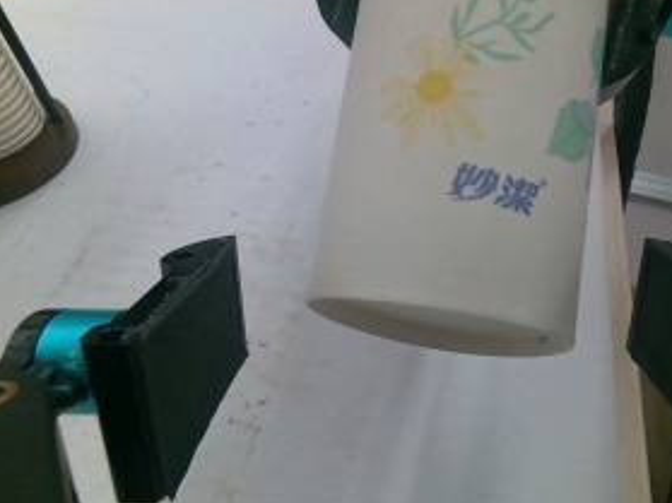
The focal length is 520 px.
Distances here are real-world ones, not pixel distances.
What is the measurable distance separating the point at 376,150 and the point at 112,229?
23.3 centimetres

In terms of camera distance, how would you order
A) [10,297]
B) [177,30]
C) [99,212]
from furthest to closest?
[177,30] > [99,212] > [10,297]

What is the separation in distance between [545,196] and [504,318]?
0.077 feet

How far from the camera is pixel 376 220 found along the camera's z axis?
0.294 feet

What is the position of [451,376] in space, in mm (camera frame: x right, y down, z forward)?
(50, 54, 221)

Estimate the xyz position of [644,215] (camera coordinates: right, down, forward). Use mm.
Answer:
(709, -84, 1133)

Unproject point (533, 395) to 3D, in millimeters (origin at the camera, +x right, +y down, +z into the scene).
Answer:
(84, 61, 213)

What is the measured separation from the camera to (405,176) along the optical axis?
0.291 feet

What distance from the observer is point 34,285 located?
10.55 inches

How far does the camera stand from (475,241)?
0.08 meters

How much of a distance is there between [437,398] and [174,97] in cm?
27.4

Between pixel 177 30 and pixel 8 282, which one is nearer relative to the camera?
pixel 8 282

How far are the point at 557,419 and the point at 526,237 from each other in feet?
0.50

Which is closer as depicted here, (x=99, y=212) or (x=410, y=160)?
(x=410, y=160)

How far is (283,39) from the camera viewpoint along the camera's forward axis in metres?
0.42

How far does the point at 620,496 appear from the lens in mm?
184

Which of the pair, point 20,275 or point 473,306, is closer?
point 473,306

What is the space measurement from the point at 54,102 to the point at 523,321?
333mm

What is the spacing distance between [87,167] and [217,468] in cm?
20.6

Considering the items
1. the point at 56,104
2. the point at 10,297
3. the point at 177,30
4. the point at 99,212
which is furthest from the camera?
the point at 177,30

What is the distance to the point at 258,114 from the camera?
0.35 metres

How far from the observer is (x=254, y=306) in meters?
0.25

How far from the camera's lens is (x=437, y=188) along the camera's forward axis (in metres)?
0.09
